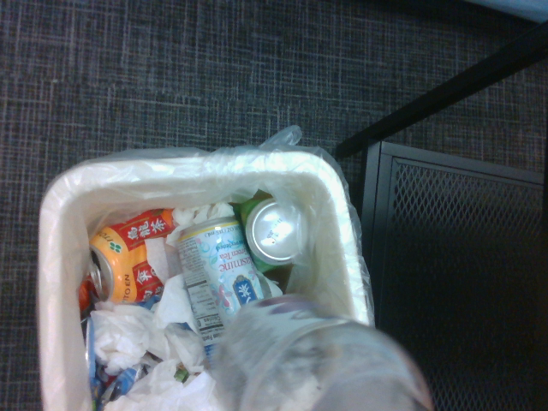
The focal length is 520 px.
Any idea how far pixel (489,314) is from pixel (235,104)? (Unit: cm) Around 58.5cm.
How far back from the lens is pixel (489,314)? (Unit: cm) 93.8cm, roughly.
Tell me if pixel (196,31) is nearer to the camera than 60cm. No.
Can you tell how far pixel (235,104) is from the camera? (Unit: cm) The camera is 88.4cm from pixel (235,104).
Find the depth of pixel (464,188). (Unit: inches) It's 37.2in away.
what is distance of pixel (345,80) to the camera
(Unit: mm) About 944mm.
